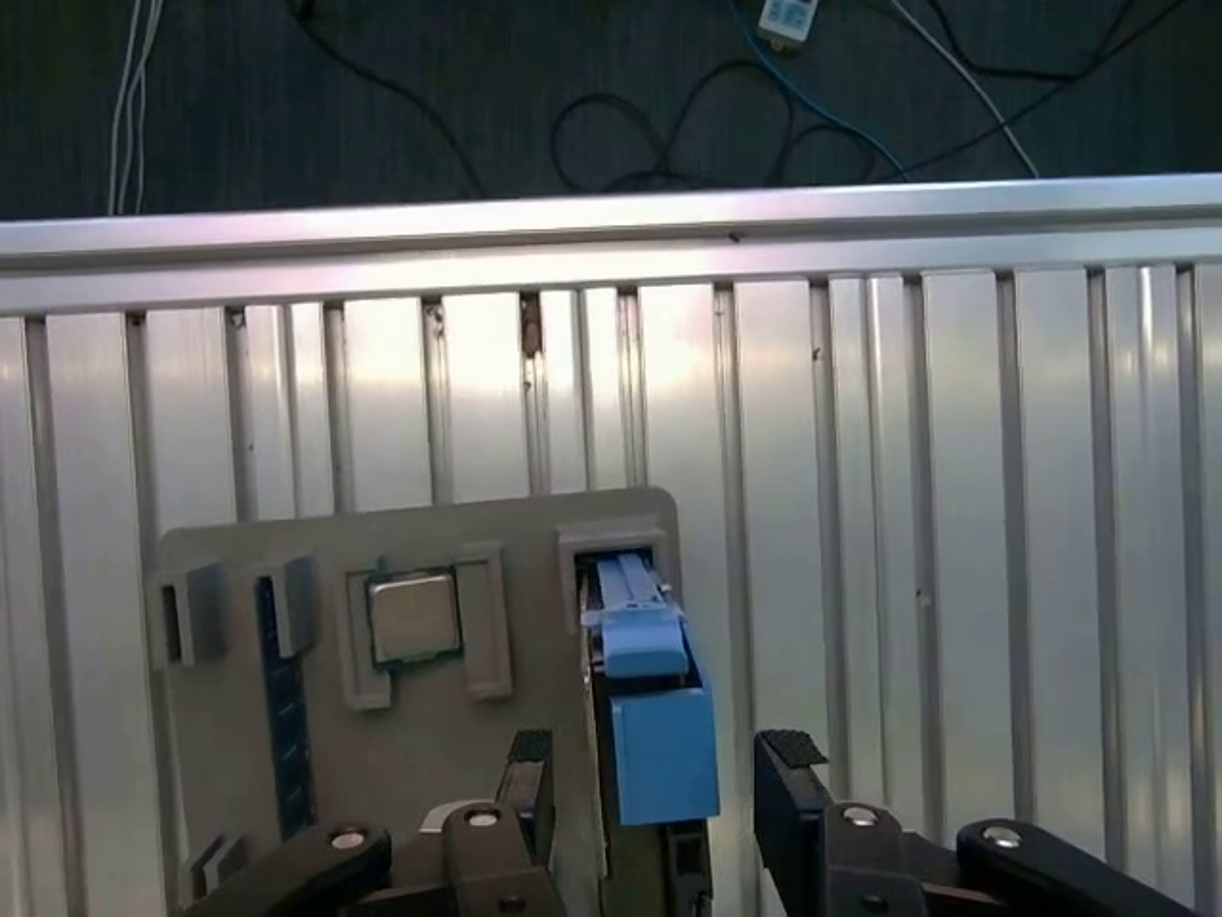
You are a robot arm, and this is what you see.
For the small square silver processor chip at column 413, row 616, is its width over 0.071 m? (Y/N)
N
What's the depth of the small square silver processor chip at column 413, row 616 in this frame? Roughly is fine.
0.29 m
